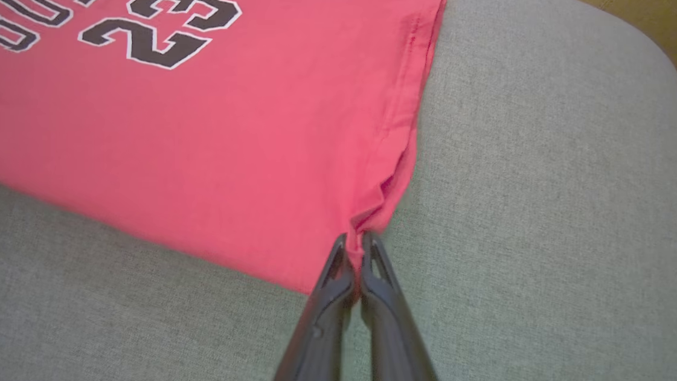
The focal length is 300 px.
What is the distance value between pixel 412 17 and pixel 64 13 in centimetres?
24.8

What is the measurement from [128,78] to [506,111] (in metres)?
0.255

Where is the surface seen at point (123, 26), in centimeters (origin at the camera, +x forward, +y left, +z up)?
(21.4, 14.6, 11.1)

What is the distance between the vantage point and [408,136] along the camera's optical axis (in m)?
0.175

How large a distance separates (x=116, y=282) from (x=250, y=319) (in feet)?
0.253

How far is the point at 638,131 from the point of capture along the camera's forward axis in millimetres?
226

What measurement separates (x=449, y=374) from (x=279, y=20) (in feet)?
0.836

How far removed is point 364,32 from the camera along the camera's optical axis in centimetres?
22.2

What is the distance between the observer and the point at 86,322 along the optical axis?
0.513 feet

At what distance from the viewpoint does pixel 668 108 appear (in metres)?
0.242

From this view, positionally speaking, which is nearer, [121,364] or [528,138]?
[121,364]

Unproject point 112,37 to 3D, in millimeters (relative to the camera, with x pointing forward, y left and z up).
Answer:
(208, 149, 101)

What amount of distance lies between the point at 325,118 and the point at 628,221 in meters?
0.220

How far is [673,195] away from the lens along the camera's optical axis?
0.204 metres

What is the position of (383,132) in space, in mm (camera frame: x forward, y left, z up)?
(177, -27, 34)

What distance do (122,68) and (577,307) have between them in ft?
1.041

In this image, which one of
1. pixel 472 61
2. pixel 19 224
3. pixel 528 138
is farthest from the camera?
pixel 472 61

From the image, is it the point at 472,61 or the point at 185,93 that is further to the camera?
the point at 472,61

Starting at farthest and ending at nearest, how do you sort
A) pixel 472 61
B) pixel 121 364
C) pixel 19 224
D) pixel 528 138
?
pixel 472 61, pixel 528 138, pixel 19 224, pixel 121 364

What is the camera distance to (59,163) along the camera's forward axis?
162mm

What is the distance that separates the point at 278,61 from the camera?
20.4cm

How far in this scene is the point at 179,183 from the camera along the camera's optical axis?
6.30 inches

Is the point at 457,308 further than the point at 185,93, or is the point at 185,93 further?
the point at 185,93
